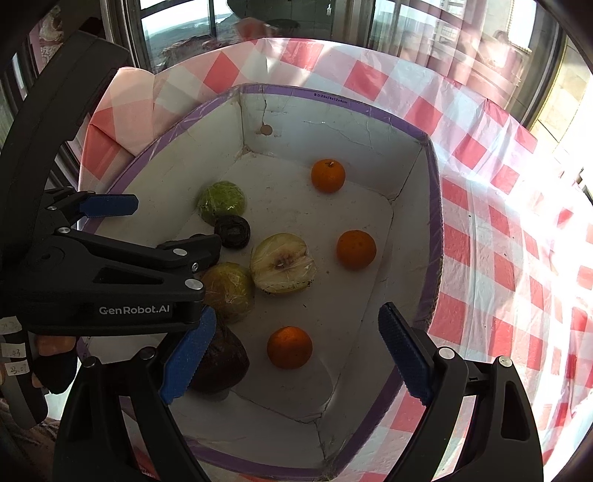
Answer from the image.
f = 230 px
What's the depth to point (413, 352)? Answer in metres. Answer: It's 0.073 metres away.
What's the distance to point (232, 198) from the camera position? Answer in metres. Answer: I'd say 0.253 metres.
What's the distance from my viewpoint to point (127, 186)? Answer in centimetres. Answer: Close to 16.5 centimetres.
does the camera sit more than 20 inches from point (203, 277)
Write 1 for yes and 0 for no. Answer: 0
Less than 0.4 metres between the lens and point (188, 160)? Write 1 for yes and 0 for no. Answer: 1
